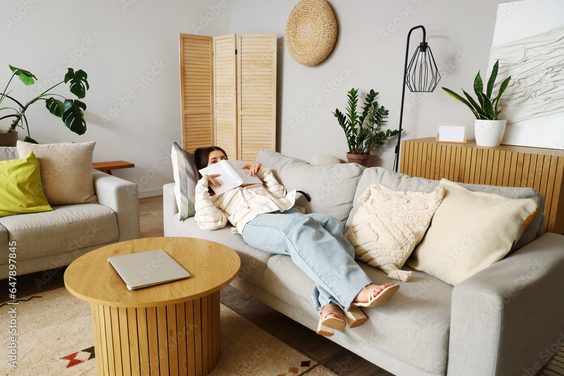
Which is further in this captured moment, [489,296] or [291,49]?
[291,49]

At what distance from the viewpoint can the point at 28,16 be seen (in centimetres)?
353

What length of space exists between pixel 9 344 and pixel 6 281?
80 centimetres

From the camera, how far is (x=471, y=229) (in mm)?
1527

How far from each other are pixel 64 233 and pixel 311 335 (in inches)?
58.2

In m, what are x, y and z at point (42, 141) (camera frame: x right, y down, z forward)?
(-2.22, -0.43, 3.77)

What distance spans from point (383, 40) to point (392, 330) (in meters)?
2.74

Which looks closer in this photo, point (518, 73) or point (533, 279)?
point (533, 279)

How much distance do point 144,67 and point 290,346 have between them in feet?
11.5

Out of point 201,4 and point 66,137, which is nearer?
point 66,137

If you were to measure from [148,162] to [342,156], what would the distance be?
2.15m

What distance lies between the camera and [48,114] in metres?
3.74

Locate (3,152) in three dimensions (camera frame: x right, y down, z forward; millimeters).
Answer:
(-1740, -222, 2537)

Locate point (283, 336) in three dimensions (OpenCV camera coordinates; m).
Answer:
(0.01, 0.69, 1.88)

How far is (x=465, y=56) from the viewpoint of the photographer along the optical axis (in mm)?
2939

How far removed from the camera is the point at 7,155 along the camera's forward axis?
8.33 ft

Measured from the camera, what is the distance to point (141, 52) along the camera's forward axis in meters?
4.23

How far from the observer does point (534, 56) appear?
2570 mm

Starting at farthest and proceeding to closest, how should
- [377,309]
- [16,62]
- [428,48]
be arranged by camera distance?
[16,62] → [428,48] → [377,309]

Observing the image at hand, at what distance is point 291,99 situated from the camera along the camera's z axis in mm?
4312

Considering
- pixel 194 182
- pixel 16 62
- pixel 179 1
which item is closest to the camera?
pixel 194 182

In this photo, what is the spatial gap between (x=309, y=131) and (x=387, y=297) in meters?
2.97

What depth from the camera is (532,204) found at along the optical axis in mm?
1517
